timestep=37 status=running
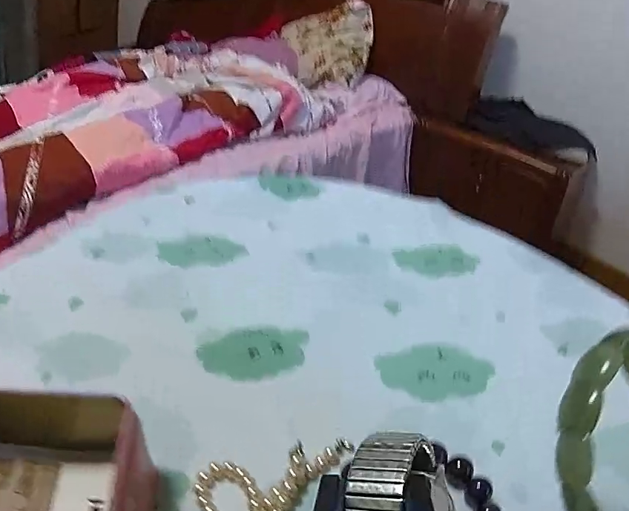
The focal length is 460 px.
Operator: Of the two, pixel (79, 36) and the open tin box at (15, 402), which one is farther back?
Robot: Pixel (79, 36)
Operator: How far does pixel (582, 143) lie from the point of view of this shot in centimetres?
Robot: Approximately 131.0 cm
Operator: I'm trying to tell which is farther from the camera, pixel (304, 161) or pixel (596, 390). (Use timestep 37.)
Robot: Pixel (304, 161)
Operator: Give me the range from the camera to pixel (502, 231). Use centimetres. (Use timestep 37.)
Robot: Approximately 137.6 cm
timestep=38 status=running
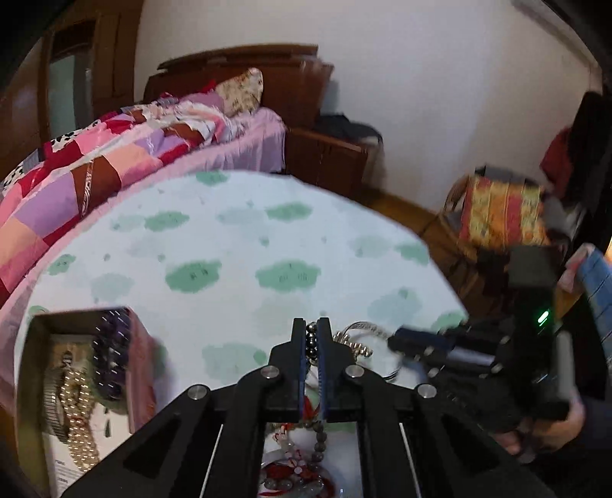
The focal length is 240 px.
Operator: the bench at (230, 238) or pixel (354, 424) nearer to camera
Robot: Pixel (354, 424)
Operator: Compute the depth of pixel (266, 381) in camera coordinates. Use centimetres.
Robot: Approximately 7.7 cm
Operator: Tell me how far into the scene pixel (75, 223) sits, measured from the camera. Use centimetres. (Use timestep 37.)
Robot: Approximately 74.4 cm
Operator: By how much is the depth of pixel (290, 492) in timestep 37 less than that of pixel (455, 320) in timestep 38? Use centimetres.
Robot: 5.0 cm
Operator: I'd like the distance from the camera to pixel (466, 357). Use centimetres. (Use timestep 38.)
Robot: Approximately 16.3 cm
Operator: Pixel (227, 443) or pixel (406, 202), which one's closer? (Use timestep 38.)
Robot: Pixel (227, 443)
